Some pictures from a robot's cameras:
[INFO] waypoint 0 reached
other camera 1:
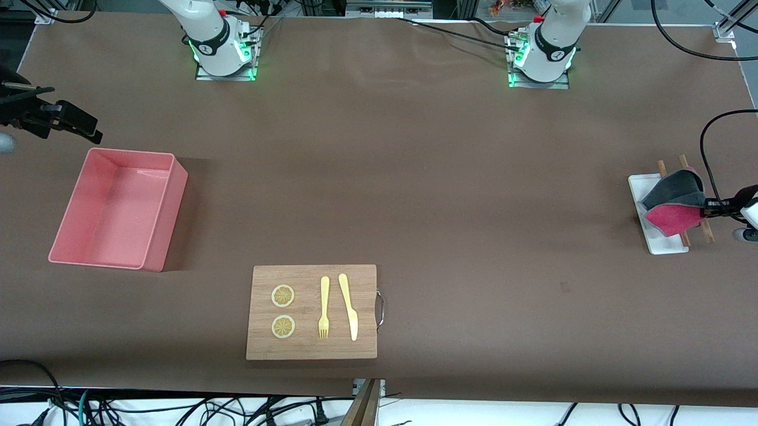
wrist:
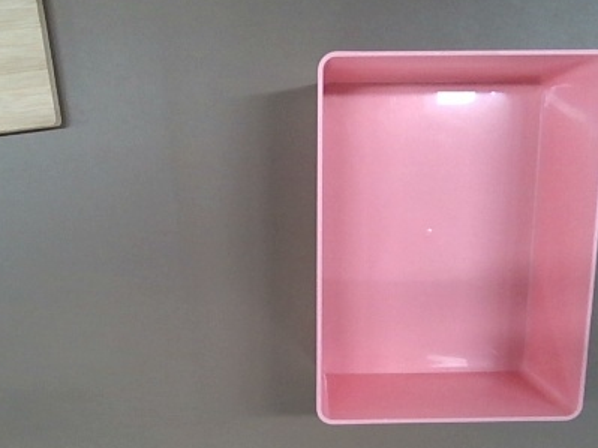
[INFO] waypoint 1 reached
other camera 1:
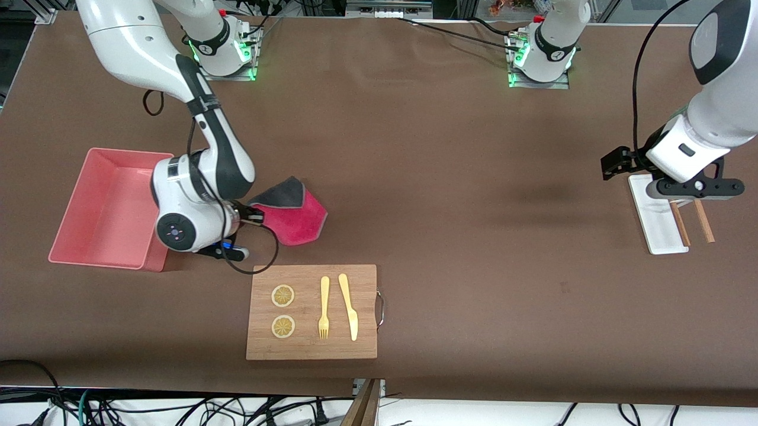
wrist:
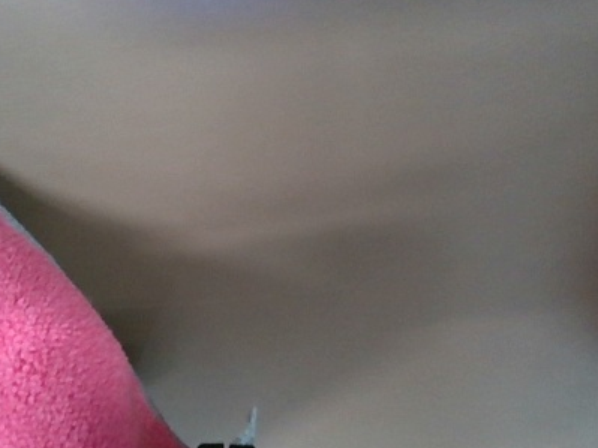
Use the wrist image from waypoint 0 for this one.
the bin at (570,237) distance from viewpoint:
21.4 inches
